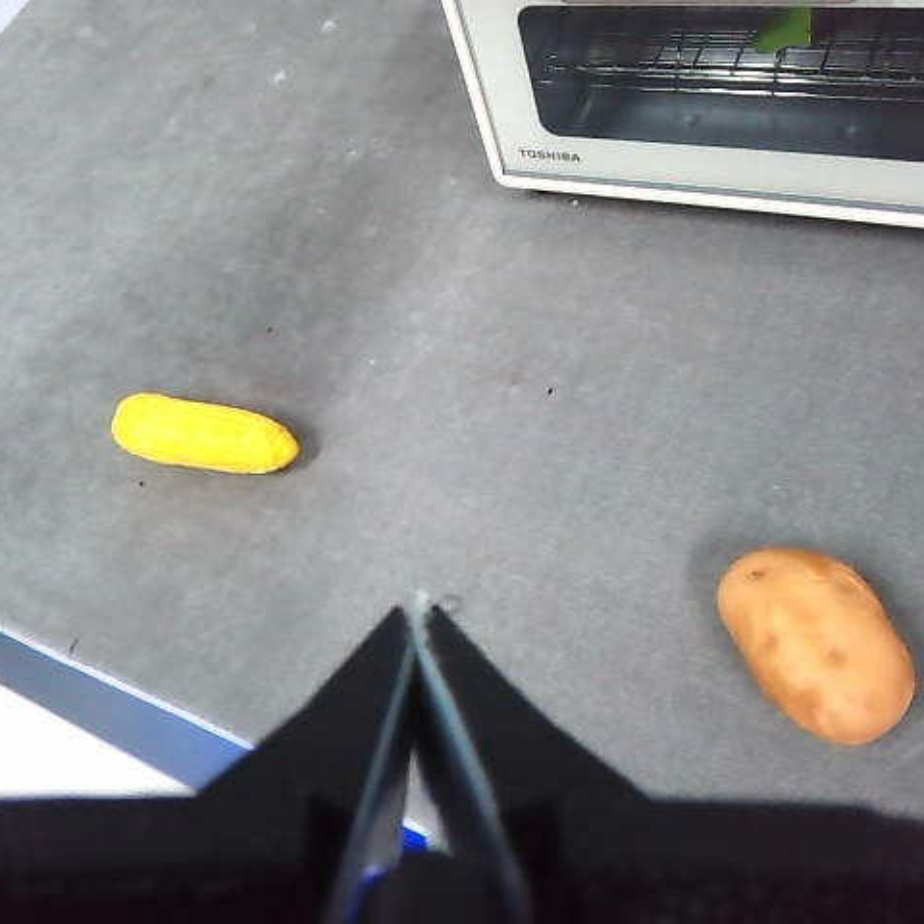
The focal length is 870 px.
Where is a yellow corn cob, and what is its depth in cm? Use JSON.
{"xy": [205, 434], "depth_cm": 53.8}
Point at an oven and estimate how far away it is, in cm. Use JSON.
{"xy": [751, 97], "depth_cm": 51.3}
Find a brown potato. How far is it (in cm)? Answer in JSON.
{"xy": [817, 641], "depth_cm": 35.9}
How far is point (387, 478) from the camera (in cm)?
53.0
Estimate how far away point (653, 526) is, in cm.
46.5
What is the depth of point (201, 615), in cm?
52.1
